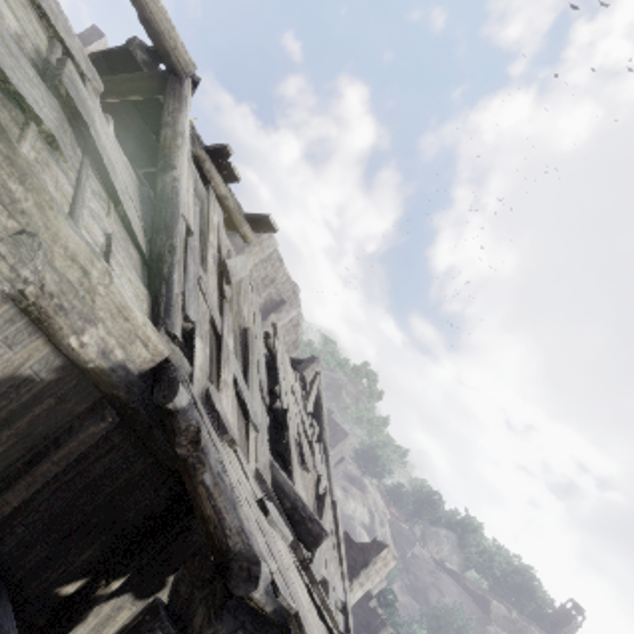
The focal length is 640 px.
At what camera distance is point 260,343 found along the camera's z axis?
1136 centimetres

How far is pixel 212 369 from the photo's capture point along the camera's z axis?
818 centimetres

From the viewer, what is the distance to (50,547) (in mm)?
7313

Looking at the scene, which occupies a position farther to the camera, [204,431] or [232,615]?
[204,431]

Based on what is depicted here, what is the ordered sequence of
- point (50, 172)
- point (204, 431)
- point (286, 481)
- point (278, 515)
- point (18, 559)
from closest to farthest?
point (50, 172)
point (204, 431)
point (18, 559)
point (278, 515)
point (286, 481)

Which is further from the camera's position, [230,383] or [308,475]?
[308,475]

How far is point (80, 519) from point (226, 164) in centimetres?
721

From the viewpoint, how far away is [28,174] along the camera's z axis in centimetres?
473

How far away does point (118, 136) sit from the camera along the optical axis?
12174 millimetres

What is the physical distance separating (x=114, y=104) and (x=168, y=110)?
298 centimetres

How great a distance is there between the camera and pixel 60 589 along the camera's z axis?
7.84 m

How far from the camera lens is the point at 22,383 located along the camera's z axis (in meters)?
5.86

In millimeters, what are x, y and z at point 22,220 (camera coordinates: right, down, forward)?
(-2452, -792, 4909)

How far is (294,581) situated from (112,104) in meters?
8.89

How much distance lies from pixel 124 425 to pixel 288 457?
4995mm

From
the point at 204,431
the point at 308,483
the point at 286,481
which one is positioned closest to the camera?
the point at 204,431

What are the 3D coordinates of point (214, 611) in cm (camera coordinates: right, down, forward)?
(-92, 240, 571)

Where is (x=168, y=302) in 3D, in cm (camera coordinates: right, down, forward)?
(-170, -18, 704)

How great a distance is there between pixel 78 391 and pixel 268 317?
29.9 m

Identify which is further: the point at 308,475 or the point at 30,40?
the point at 308,475

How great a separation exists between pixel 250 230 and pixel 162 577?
273 inches

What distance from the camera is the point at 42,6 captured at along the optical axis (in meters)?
5.55

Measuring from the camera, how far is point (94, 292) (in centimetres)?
583
